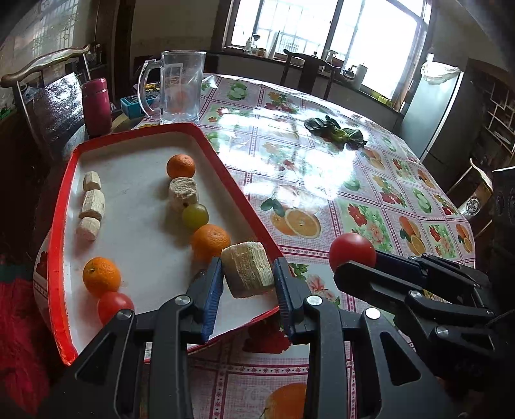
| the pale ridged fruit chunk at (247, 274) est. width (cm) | 2.7 |
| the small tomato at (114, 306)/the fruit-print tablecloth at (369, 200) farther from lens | fruit-print tablecloth |
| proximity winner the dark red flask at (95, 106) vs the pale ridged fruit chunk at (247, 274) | pale ridged fruit chunk |
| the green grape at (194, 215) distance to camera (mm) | 186 |
